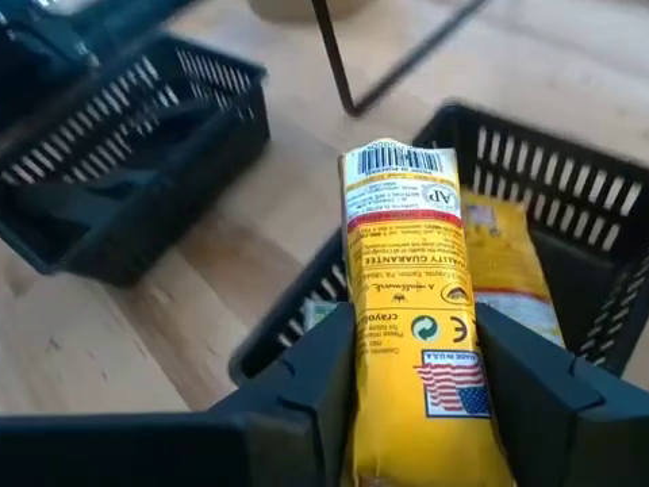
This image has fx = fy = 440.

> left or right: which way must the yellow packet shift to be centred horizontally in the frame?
Left
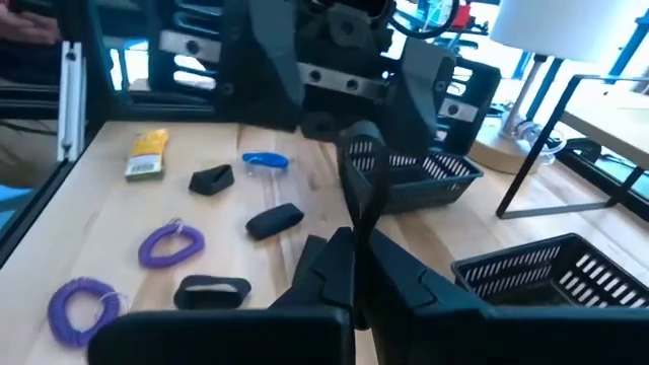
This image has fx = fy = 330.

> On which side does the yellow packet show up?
Left
